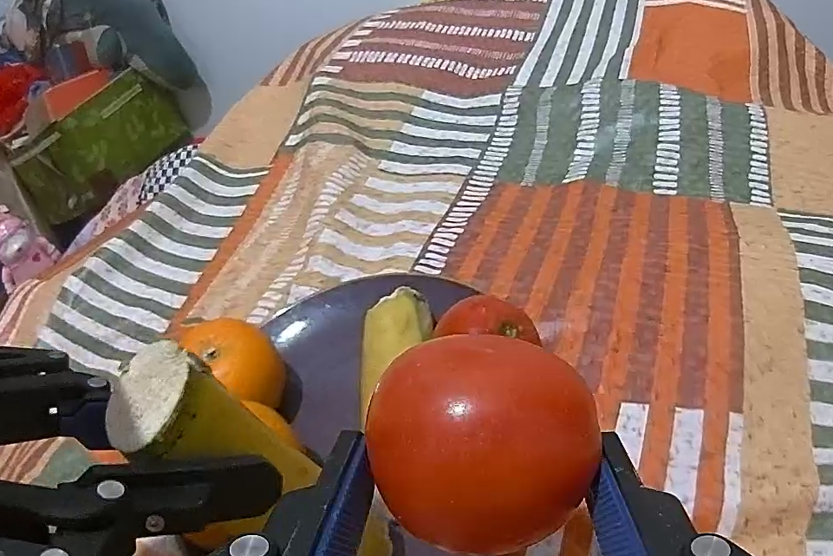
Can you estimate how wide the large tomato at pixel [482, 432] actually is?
4.7 cm
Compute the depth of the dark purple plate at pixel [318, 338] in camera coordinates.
29.0 cm
